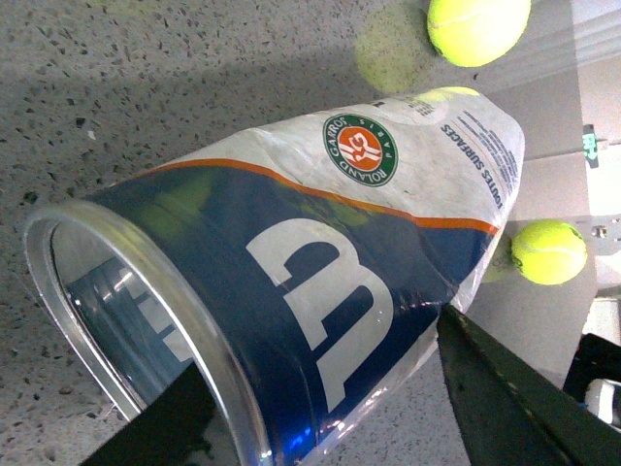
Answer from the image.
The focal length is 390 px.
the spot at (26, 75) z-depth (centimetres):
10.2
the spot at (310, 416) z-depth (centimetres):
7.3
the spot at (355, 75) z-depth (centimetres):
21.6
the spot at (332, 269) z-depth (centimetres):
8.4
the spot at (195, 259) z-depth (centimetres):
6.7
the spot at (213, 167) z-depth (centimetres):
8.5
